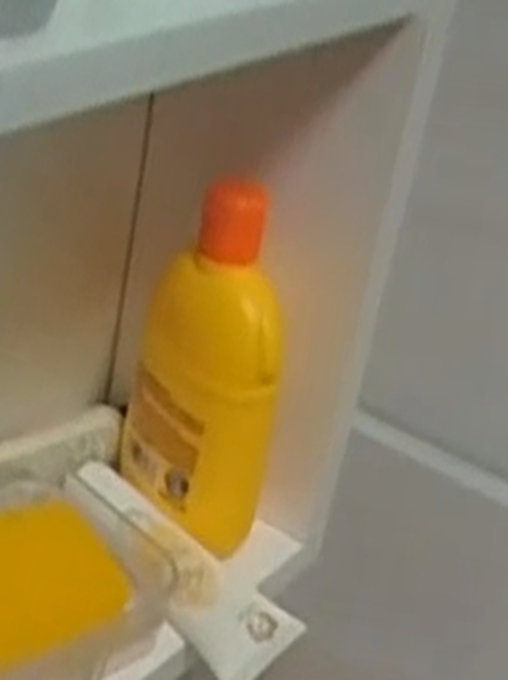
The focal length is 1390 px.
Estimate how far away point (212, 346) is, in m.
0.467
